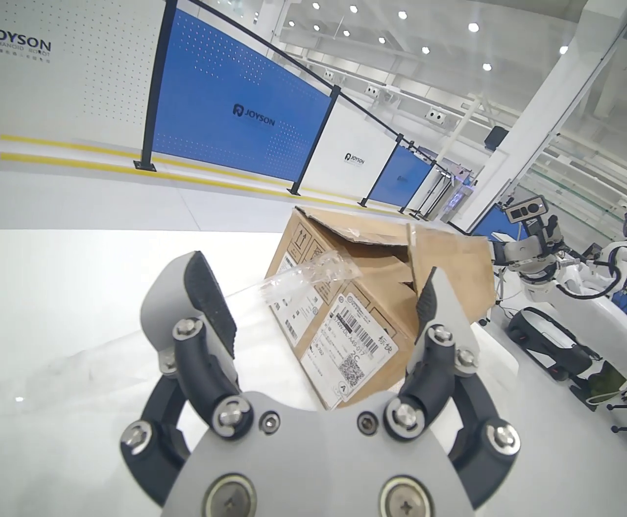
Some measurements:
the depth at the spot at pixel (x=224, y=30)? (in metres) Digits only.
1.47

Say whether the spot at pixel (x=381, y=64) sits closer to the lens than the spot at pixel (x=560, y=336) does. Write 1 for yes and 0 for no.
0

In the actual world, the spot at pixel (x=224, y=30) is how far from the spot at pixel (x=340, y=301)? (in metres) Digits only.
2.10

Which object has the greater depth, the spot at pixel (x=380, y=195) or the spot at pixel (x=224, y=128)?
spot at pixel (x=380, y=195)

